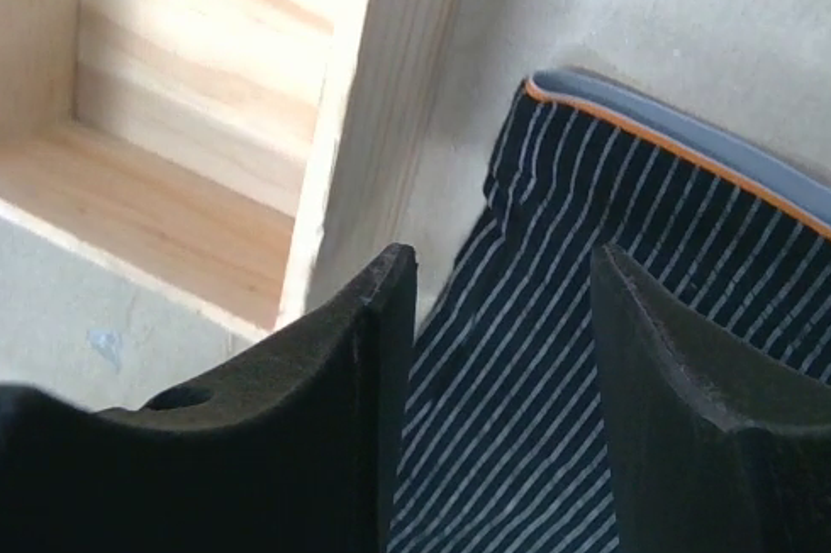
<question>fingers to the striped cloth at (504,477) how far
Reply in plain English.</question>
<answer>The straight-line distance between the gripper tips and the striped cloth at (504,477) is 3.9 inches.</answer>
